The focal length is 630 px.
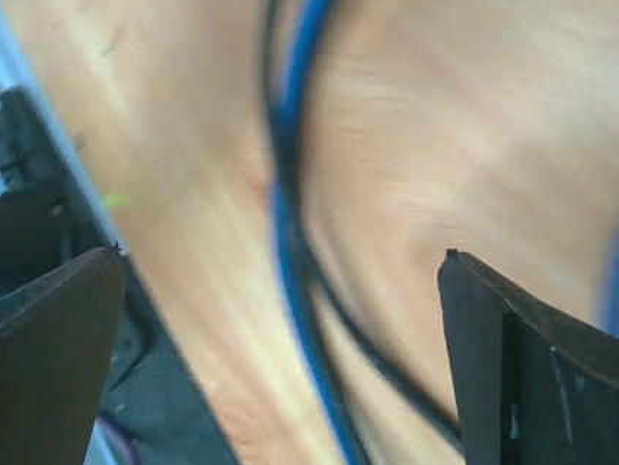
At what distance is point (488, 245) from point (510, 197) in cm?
1.8

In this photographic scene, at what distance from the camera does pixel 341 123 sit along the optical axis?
0.233 meters

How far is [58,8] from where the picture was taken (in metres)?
0.354

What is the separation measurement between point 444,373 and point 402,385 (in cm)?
1.9

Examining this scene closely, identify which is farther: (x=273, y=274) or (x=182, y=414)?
(x=182, y=414)

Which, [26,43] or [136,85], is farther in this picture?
[26,43]

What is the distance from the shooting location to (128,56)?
0.317 metres

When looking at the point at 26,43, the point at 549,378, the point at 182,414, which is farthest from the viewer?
the point at 26,43

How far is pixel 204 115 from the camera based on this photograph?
28.6 cm

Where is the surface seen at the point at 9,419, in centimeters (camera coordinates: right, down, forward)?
(-4.5, 2.8, 9.4)

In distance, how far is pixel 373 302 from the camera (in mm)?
241

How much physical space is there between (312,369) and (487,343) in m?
0.166

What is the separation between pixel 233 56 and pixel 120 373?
20.5 centimetres

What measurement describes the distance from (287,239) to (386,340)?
0.057m

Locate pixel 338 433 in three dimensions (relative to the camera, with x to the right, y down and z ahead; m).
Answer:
(0.012, 0.083, 0.265)

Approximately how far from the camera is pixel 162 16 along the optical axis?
29.2 centimetres

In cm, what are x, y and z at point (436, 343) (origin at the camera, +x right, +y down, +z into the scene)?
(4.5, 3.9, 22.6)

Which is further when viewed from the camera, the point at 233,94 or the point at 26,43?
the point at 26,43

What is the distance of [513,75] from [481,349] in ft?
0.344

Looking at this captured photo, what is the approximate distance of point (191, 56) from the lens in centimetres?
28.4

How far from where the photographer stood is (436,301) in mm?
222

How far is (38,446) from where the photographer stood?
104 millimetres

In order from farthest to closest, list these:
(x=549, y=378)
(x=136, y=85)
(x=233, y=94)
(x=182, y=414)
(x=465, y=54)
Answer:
(x=182, y=414) > (x=136, y=85) > (x=233, y=94) > (x=465, y=54) > (x=549, y=378)
